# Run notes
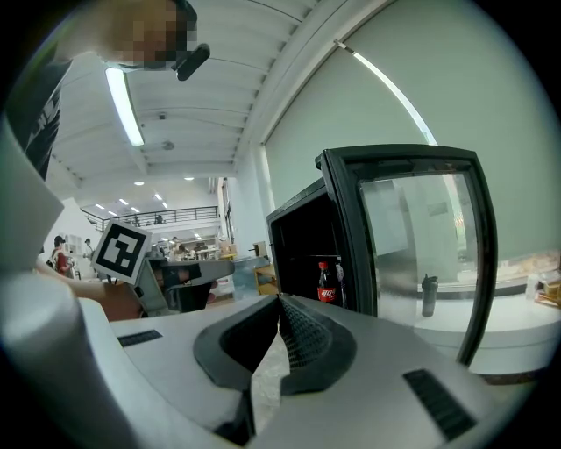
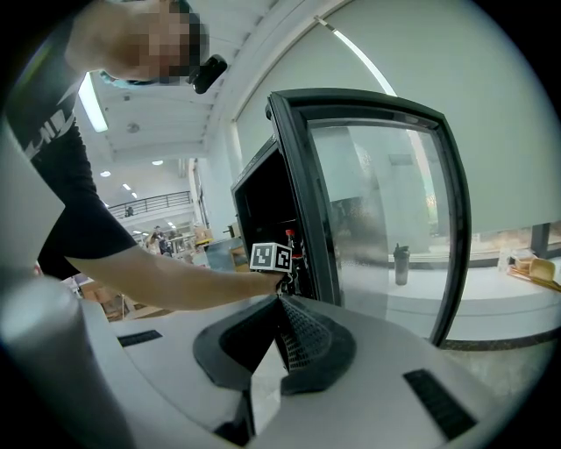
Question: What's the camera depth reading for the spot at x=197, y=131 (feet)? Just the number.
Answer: 6.5

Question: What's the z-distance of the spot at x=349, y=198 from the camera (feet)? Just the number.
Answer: 0.5

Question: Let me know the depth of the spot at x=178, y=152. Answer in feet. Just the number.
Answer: 6.8

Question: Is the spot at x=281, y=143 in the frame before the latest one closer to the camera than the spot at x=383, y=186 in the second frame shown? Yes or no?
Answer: no

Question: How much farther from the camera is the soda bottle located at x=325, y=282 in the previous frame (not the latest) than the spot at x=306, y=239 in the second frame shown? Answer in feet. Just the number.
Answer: 0.8

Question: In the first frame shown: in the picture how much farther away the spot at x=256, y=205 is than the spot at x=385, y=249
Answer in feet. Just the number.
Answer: 6.1

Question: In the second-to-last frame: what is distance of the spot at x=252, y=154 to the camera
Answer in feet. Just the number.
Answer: 6.6

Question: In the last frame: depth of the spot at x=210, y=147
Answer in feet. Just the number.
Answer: 7.4

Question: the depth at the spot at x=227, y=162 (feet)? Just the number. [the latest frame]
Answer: 5.6

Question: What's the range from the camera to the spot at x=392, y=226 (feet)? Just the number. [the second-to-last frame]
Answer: 0.5

